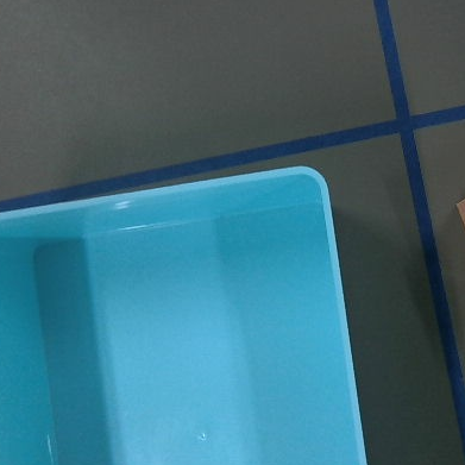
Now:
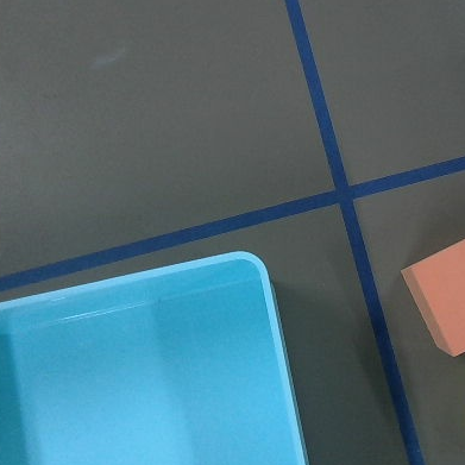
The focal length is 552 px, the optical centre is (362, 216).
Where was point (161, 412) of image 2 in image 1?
[219, 321]
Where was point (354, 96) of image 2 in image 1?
[422, 24]
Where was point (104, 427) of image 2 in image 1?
[167, 330]
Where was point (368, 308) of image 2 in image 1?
[421, 239]
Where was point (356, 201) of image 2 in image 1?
[416, 132]
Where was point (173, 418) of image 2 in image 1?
[230, 327]
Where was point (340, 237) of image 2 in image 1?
[398, 167]
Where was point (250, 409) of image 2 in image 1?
[302, 325]
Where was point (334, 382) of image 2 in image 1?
[384, 307]
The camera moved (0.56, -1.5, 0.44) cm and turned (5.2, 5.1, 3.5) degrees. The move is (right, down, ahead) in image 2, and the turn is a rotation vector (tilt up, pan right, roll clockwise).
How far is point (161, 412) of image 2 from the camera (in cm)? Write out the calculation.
Match in image 1: (219, 321)
Lens distortion: small
Without the rotation = (219, 321) rotated by (-5.2, -5.1, -3.5) degrees = (170, 388)
Disparity in y = 388 − 412 = -24 px
Pixels from centre = 388 − 216 = 172 px
Depth = (focal length × move down − pixels from centre × move ahead) / disparity = (552 × (-1.5) − 172 × 0.44) / (-24) = (-828 − 75.68) / (-24) = -903.68 / (-24) = 37.7 cm
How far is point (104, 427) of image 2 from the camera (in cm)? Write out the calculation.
Match in image 1: (167, 330)
Lens distortion: small
Without the rotation = (167, 330) rotated by (-5.2, -5.1, -3.5) degrees = (114, 403)
Disparity in y = 403 − 427 = -24 px
Pixels from centre = 403 − 216 = 187 px
Depth = (focal length × move down − pixels from centre × move ahead) / disparity = (552 × (-1.5) − 187 × 0.44) / (-24) = (-828 − 82.28) / (-24) = -910.28 / (-24) = 37.9 cm
